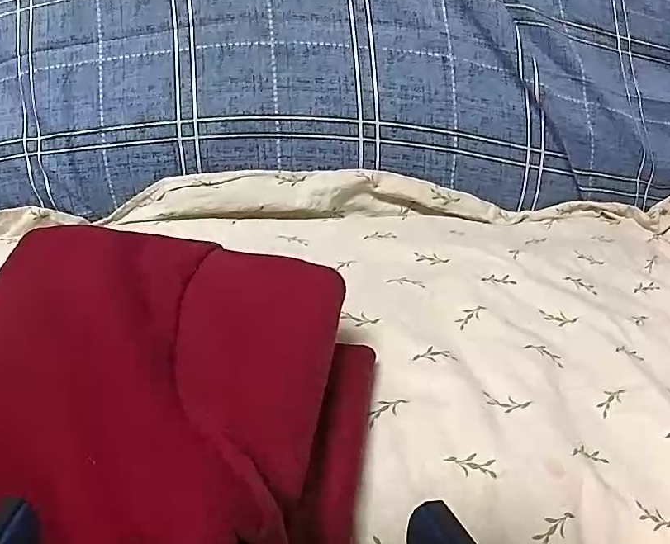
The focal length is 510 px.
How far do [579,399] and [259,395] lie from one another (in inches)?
7.31

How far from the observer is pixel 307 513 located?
171mm

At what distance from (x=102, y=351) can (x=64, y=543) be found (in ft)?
0.294

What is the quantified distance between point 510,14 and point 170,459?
45.3 centimetres

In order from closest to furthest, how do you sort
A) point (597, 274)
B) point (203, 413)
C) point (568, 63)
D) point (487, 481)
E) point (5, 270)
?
point (203, 413) → point (487, 481) → point (5, 270) → point (597, 274) → point (568, 63)

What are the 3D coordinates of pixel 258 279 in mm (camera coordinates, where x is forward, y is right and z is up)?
(239, -36, -3)

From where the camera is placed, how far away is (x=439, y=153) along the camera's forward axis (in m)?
0.446

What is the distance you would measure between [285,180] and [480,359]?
9.34 inches

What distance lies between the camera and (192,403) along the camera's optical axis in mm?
178

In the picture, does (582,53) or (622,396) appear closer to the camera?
(622,396)

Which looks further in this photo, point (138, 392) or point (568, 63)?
point (568, 63)

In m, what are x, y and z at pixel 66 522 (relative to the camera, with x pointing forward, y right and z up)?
(0.137, -0.088, -0.083)

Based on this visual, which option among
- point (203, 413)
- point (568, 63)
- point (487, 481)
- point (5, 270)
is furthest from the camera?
point (568, 63)

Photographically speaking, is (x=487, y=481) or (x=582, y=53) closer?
(x=487, y=481)

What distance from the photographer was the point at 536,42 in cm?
41.4

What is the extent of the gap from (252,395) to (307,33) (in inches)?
13.72

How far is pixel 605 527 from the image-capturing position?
0.188 metres

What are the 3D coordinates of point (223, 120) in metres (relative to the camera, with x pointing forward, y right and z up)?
(0.425, -0.092, 0.135)

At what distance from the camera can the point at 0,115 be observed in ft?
1.307

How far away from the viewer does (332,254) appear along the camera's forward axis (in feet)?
1.273

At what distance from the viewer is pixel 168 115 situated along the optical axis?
419mm

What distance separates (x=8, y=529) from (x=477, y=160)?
447 millimetres

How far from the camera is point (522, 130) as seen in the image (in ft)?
1.433
